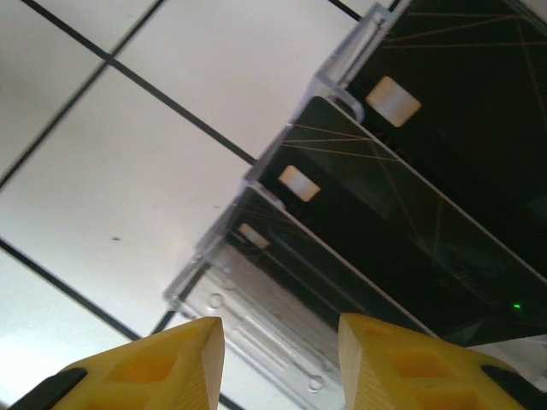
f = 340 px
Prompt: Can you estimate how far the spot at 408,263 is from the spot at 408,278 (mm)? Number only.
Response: 6

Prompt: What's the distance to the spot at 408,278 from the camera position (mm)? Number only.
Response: 97

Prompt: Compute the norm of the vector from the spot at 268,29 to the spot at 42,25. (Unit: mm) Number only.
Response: 113

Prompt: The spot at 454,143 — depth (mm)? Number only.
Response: 78

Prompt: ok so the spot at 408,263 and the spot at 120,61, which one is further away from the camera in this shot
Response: spot at 120,61

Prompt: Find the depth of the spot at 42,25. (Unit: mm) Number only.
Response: 167

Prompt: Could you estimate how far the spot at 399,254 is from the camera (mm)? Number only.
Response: 94

